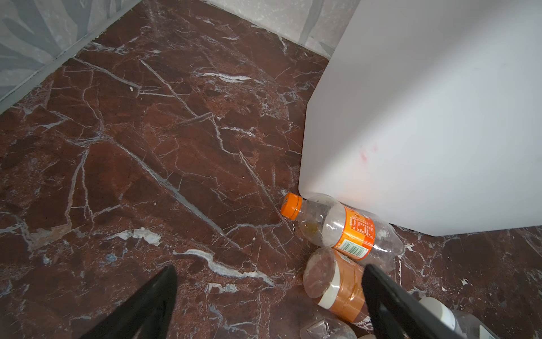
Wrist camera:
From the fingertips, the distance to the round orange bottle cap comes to 146mm.
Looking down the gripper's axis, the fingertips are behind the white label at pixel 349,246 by 105mm.
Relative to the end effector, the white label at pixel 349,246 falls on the right.
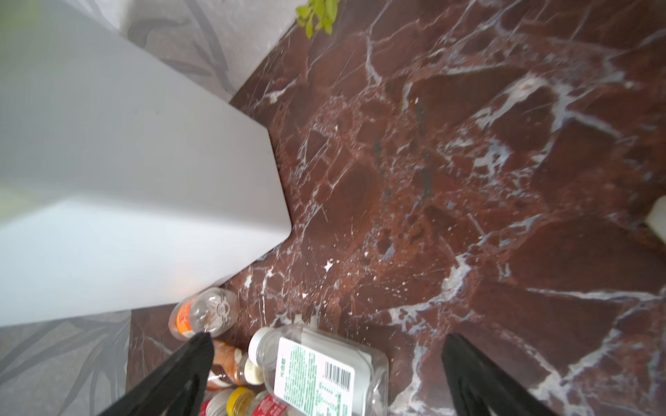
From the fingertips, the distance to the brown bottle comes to 267mm.
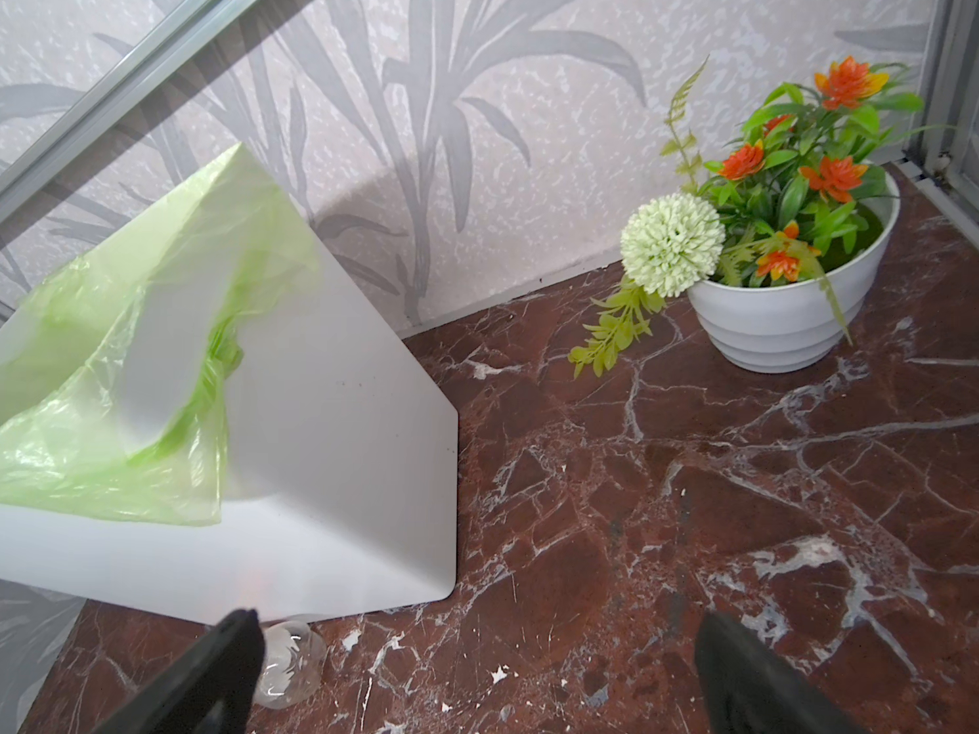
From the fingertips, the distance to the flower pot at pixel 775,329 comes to 312mm.
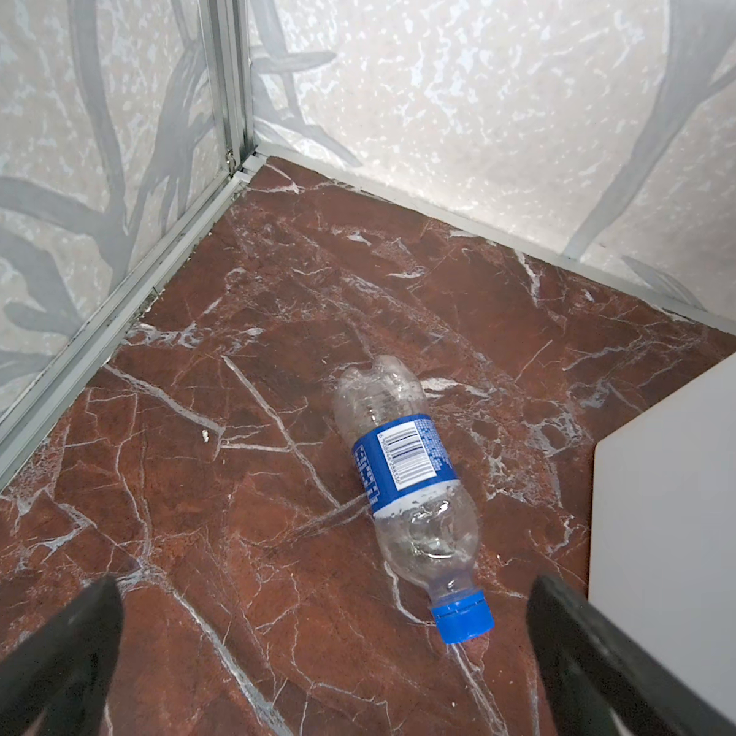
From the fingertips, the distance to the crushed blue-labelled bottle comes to 153mm.
